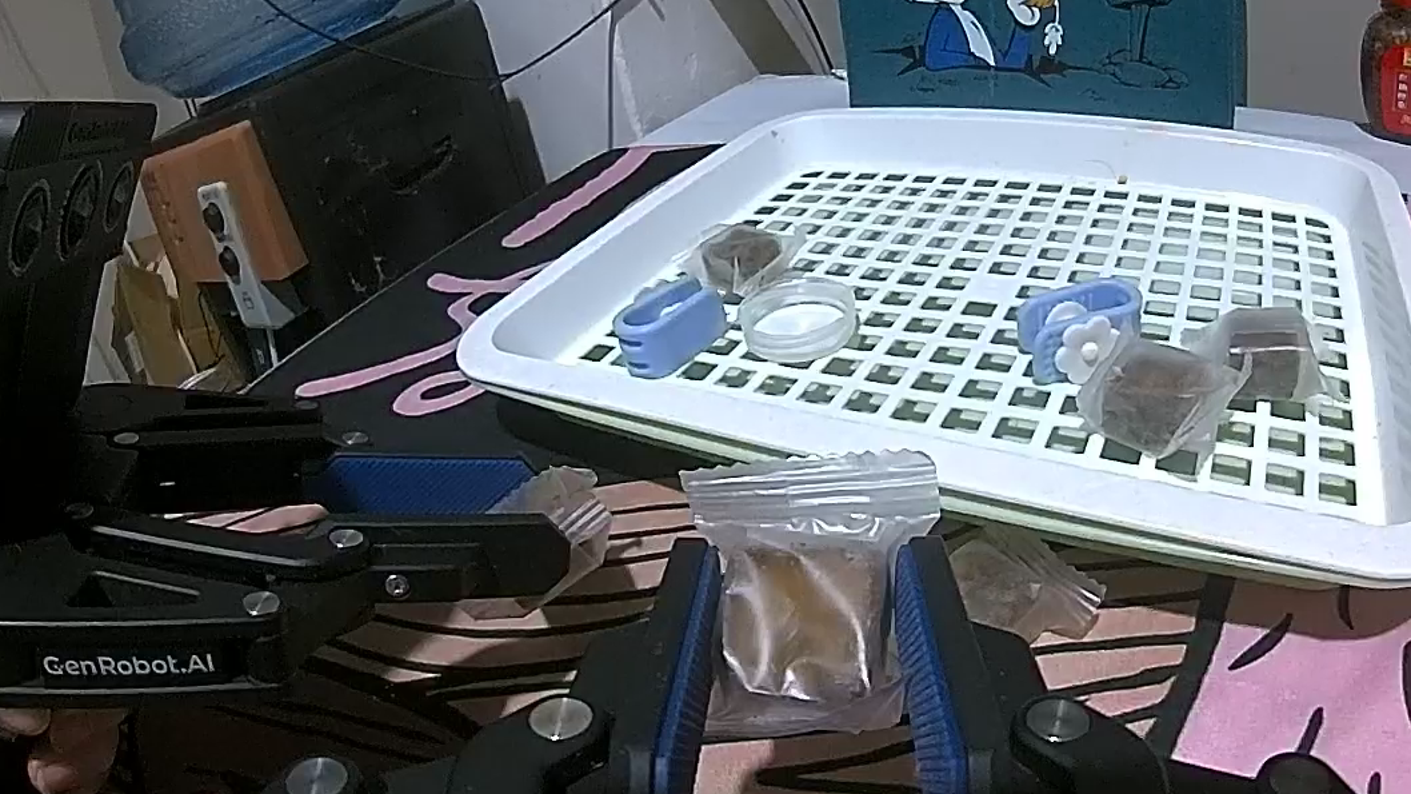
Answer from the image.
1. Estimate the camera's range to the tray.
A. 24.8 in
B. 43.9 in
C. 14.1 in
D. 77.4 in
C.
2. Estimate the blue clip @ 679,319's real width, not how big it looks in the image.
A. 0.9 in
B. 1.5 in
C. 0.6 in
B.
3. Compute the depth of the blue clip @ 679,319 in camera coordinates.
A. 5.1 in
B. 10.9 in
B.
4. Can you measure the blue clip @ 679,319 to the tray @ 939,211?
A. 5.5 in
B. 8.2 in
A.
